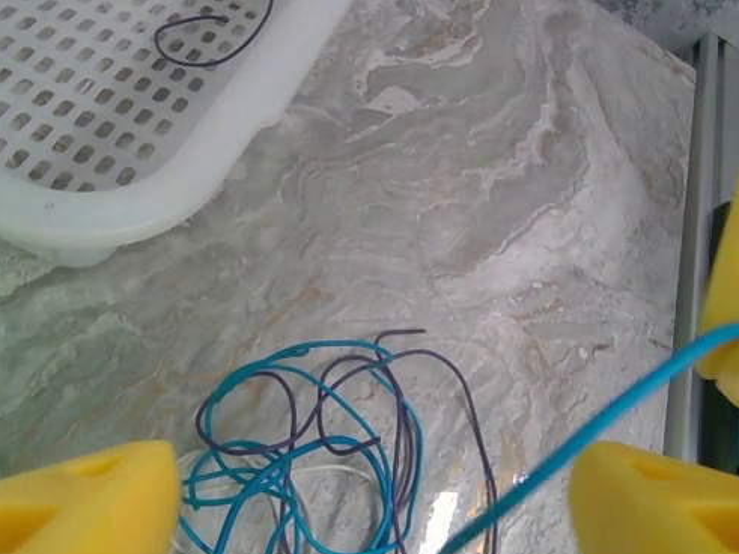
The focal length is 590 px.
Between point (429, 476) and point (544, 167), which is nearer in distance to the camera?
point (429, 476)

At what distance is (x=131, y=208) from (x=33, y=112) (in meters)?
0.150

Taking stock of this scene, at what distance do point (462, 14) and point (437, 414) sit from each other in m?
0.276

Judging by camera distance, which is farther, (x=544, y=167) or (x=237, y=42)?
(x=544, y=167)

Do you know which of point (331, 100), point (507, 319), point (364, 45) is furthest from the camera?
point (364, 45)

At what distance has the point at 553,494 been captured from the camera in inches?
10.28

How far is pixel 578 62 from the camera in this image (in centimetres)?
42.0

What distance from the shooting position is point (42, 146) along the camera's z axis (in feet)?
0.781

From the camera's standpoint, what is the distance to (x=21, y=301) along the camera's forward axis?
21.6 cm

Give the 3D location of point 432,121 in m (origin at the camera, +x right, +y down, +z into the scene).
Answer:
(0.036, -0.090, 0.337)

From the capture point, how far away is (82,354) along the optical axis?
0.708 ft

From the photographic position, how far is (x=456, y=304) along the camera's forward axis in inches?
11.31

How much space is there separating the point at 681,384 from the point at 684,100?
0.250 metres

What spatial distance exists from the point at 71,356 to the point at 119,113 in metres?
0.110

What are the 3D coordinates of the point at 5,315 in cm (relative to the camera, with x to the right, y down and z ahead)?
(-13.2, 1.4, 21.2)

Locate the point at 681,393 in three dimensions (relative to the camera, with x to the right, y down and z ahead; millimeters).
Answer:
(163, 61, 310)

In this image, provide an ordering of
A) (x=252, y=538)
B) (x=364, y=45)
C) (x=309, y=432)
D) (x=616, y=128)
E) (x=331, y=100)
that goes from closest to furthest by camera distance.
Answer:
(x=252, y=538) < (x=309, y=432) < (x=331, y=100) < (x=364, y=45) < (x=616, y=128)

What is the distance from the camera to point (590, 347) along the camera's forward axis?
0.306m

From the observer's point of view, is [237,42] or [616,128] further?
[616,128]

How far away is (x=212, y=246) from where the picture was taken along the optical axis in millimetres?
254

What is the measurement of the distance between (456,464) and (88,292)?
16.4cm

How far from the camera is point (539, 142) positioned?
0.364 metres

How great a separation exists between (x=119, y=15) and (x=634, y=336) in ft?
1.024
